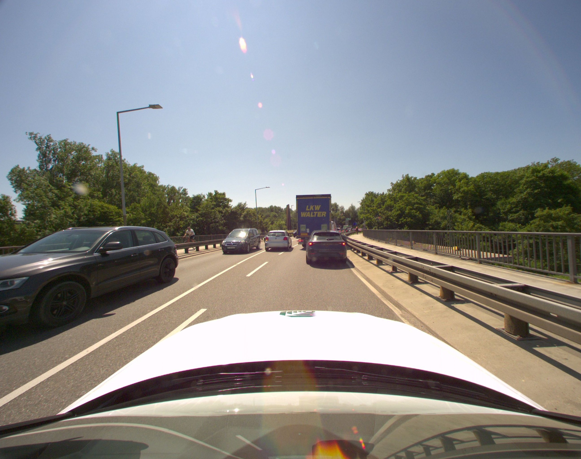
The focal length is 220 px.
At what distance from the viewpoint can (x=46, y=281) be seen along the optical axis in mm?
3410

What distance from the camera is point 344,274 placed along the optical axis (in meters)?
6.91

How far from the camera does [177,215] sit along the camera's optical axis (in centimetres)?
3998

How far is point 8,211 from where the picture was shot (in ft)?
91.4

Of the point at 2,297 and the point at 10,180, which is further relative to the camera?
the point at 10,180

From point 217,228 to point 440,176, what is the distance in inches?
2430

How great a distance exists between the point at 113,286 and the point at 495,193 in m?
78.0

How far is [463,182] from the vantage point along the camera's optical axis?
2139 inches

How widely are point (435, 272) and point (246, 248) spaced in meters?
11.8

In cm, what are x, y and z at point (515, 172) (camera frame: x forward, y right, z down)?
(5501, 5589, -1404)

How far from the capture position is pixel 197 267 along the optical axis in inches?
349

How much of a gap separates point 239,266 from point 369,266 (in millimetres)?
4995

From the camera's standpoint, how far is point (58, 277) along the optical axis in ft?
11.8

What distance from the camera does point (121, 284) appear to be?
15.7 ft

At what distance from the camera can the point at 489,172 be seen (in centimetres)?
6079

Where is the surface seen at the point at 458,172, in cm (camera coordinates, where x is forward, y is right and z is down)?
(6019, 4527, -1539)

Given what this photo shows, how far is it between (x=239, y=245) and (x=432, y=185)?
233ft

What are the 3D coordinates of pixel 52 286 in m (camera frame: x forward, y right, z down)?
(3.48, -3.88, 0.93)

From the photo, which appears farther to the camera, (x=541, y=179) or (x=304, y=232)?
(x=541, y=179)

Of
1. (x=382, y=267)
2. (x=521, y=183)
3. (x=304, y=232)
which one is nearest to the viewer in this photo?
(x=382, y=267)

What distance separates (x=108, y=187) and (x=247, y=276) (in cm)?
6775

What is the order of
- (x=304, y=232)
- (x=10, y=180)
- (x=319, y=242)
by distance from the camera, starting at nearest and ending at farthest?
1. (x=319, y=242)
2. (x=304, y=232)
3. (x=10, y=180)
